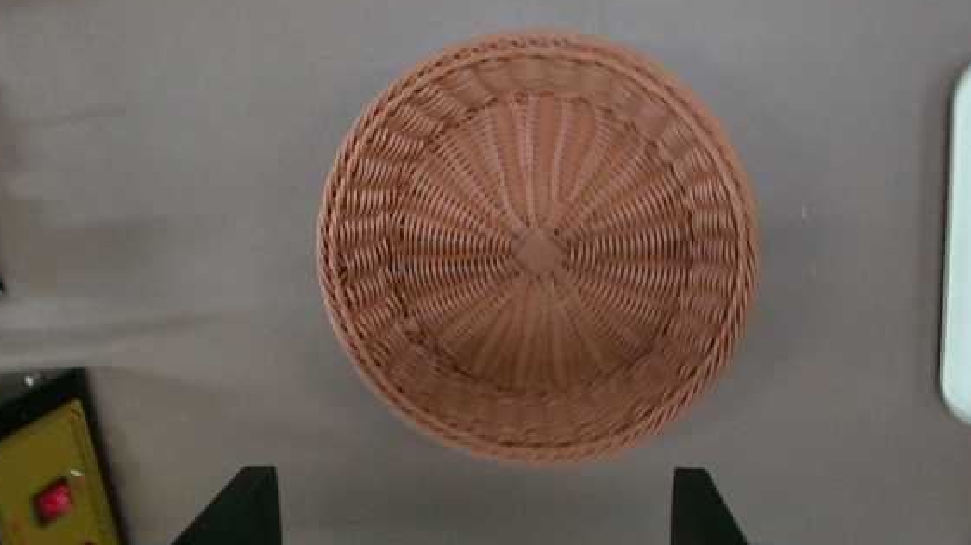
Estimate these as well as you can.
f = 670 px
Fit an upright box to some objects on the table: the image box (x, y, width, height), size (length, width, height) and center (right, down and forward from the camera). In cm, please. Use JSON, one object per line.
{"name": "round wicker basket", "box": [317, 31, 442, 433], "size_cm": [28.2, 28.1, 5.8], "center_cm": [3.5, -1.4, 46.8]}

